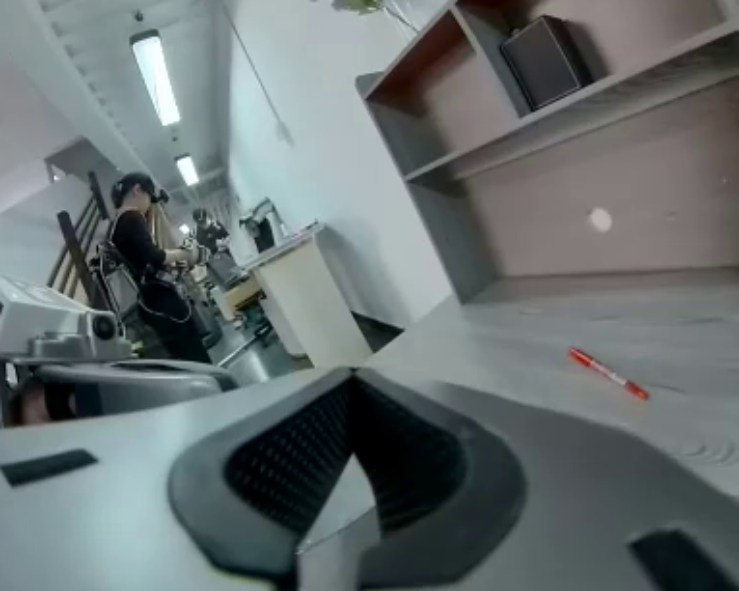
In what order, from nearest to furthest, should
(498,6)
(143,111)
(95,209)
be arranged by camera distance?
(498,6)
(143,111)
(95,209)

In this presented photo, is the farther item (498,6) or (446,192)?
(446,192)

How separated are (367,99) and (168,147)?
3315 mm

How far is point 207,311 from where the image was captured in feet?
10.212

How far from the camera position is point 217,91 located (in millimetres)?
2001

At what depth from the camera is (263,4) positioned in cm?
80.7

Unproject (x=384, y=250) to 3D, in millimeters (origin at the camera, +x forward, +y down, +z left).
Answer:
(1155, -178, -62)

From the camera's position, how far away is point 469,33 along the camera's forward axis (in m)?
0.284

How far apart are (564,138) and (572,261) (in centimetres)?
24.2

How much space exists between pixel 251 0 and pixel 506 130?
1.421 m

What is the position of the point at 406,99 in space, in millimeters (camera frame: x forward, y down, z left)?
(544, -424, -87)

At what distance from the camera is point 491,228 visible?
626 millimetres

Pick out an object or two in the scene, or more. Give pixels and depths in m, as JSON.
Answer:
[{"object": "pen", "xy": [608, 373], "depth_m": 0.310}]

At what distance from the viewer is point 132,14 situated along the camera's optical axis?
0.907m

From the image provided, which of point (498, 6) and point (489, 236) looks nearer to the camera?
point (498, 6)

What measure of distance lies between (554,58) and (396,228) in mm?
757

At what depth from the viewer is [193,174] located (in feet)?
9.385

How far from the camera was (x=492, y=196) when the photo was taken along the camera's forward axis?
568 millimetres
